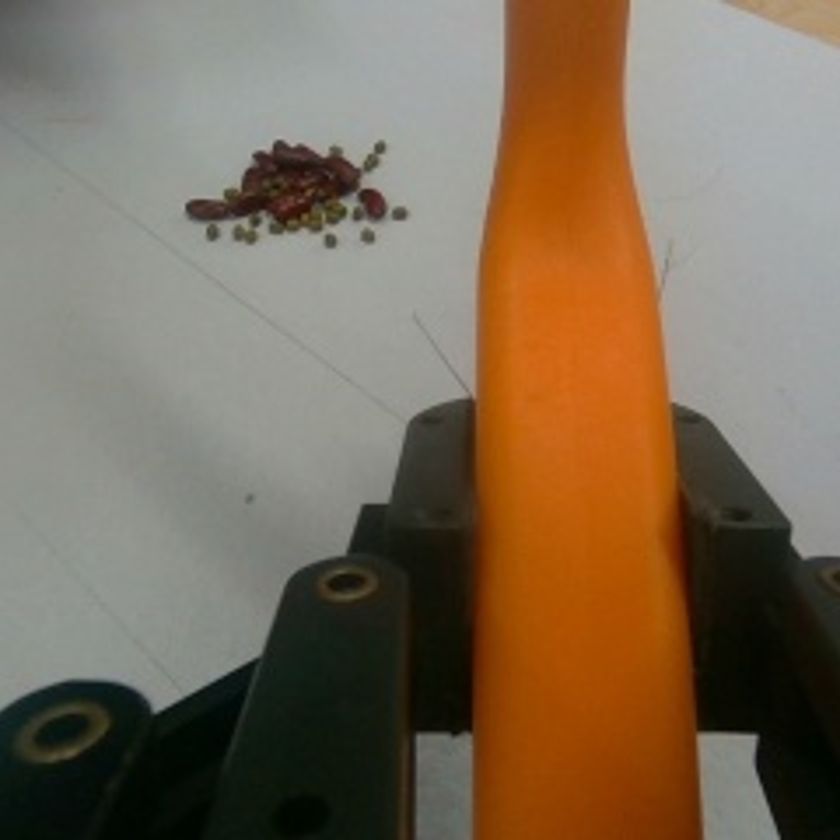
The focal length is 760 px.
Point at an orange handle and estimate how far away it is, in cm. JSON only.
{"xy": [586, 726], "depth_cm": 7.3}
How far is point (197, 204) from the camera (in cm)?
27.4
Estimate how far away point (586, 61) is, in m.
0.107
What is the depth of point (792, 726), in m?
0.072
